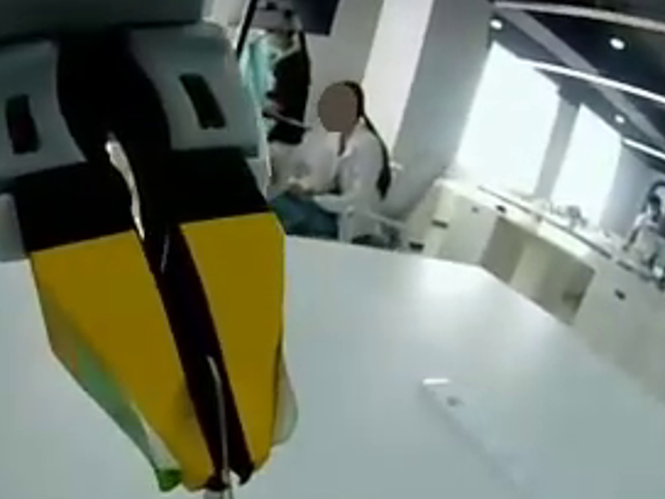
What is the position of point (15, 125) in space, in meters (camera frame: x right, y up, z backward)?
(-0.070, 0.032, -0.101)

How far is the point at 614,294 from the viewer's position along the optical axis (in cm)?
239.7

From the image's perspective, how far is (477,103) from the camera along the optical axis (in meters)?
4.455

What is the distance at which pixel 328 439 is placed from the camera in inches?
14.95

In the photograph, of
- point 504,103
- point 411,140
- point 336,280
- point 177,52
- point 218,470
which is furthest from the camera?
point 504,103

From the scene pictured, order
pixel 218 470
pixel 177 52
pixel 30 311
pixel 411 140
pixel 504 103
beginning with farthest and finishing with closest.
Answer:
1. pixel 504 103
2. pixel 411 140
3. pixel 30 311
4. pixel 177 52
5. pixel 218 470

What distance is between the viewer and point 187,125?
11.7 centimetres

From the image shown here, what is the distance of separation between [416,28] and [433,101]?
62.6 centimetres

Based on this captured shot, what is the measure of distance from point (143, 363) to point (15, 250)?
4.6 cm

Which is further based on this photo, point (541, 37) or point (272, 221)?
point (541, 37)

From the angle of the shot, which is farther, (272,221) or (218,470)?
(272,221)

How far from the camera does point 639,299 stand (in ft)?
7.526

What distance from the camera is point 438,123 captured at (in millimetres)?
4200

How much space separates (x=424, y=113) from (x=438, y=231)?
1072 millimetres

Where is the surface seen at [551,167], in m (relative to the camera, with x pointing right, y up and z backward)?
(2.291, 0.937, -5.046)

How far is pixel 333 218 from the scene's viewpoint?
233.3 cm

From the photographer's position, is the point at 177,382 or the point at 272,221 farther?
the point at 272,221

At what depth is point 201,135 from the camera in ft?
0.381

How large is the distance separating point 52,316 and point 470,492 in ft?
1.218

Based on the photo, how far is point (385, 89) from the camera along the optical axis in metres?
4.172

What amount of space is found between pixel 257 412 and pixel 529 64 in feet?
17.625

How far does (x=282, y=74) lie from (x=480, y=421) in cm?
183.6

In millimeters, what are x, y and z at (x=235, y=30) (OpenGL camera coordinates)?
(-332, 870, -1878)
